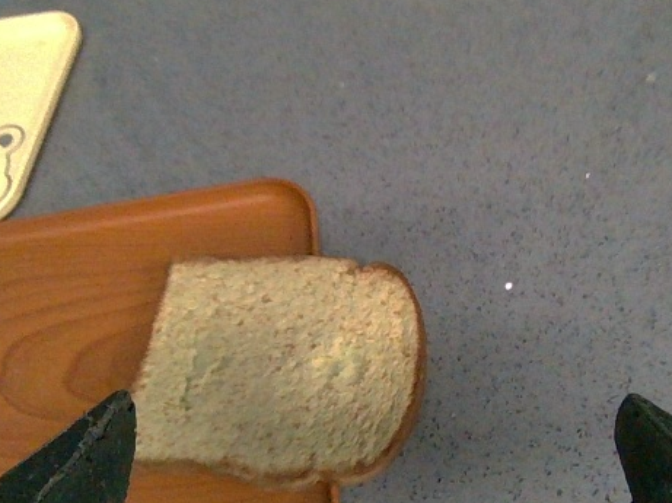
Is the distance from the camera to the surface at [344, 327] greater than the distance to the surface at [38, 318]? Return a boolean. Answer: False
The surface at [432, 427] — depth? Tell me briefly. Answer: The surface at [432, 427] is at a depth of 269 mm.
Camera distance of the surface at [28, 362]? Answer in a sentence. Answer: In this image, the depth of the surface at [28, 362] is roughly 316 mm.
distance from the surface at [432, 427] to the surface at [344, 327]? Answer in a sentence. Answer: The segment joining the surface at [432, 427] and the surface at [344, 327] has a length of 64 mm.
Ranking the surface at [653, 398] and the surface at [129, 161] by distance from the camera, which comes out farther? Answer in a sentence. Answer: Depth comparison of the surface at [653, 398] and the surface at [129, 161]: the farther is the surface at [129, 161].
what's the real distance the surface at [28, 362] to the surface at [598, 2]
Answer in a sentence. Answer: In the real scene, the surface at [28, 362] and the surface at [598, 2] are separated by 441 mm, point to point.
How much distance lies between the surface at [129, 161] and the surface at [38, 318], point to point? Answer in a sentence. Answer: The real-world distance between the surface at [129, 161] and the surface at [38, 318] is approximately 124 mm.
